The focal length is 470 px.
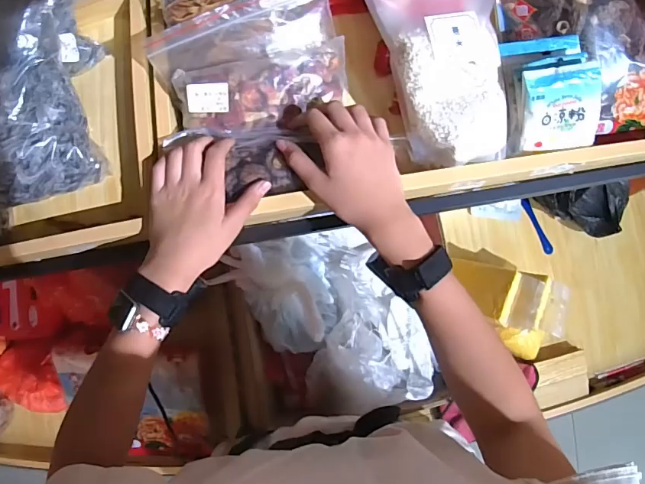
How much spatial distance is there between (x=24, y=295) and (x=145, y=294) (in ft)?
1.600

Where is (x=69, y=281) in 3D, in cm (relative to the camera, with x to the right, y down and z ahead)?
(-43.6, 7.2, 72.7)

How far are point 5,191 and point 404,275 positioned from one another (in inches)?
17.89

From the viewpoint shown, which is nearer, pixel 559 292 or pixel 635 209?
pixel 559 292

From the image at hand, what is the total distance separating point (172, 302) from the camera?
39.7 cm

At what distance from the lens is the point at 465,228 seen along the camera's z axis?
87.7 cm

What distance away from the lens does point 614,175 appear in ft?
1.658

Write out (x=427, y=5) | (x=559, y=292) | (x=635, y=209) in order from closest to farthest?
1. (x=427, y=5)
2. (x=559, y=292)
3. (x=635, y=209)

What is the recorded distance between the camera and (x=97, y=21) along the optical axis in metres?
0.532

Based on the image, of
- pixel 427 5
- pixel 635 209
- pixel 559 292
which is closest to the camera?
pixel 427 5

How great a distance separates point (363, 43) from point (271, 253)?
0.304 m

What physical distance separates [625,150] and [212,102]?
47.1 centimetres

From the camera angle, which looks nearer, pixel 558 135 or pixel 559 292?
pixel 558 135

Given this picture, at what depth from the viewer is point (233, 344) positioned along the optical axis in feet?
2.627

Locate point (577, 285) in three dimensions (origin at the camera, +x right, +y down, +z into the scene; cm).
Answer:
(52.3, 9.2, 85.1)

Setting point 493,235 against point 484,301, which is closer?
point 484,301

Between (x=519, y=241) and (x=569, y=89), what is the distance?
509 mm

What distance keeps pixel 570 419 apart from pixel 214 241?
1.409 metres

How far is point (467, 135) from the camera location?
0.439 m

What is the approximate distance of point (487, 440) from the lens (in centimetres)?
37.8

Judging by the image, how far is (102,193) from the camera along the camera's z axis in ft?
1.659

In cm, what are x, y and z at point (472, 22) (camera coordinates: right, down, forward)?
(15.3, -21.1, 40.8)

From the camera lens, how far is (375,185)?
1.341 ft
